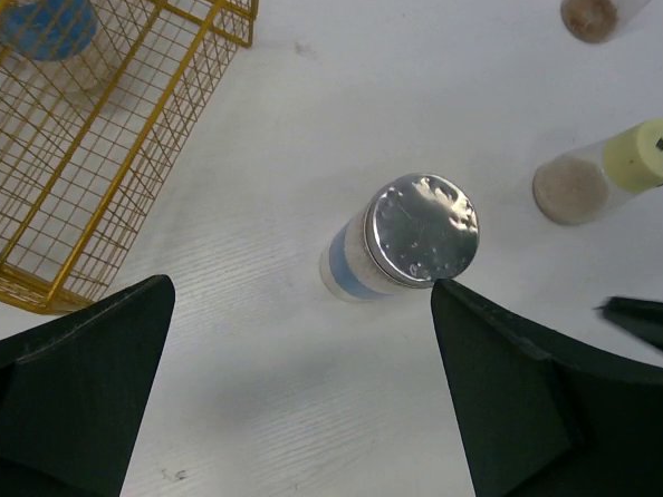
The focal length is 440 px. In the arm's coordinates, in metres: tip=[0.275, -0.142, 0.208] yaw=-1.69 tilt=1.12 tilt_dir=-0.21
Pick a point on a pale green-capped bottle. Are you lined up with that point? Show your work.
Pale green-capped bottle: pixel (613, 167)
Spot straight below the gripper: (265, 316)
Error right in the image ≈ 0.241 m
Error up in the image ≈ 0.103 m
Image right, in the arm's axes = (cos(yaw), sin(yaw)) = (cos(-1.69), sin(-1.69)) = (-0.119, -0.993)
Image up, in the arm's axes = (-sin(yaw), cos(yaw)) = (0.993, -0.119)
Move = error right × image right + error up × image up = 0.241 × (-0.119, -0.993) + 0.103 × (0.993, -0.119) = (0.074, -0.252) m
New position = tip + move = (0.275, -0.142) + (0.074, -0.252) = (0.349, -0.394) m
Distance to move = √(0.074² + (-0.252)²) = 0.263 m
Lined up (within 0.02 m)? 0.263 ≥ 0.02, so no
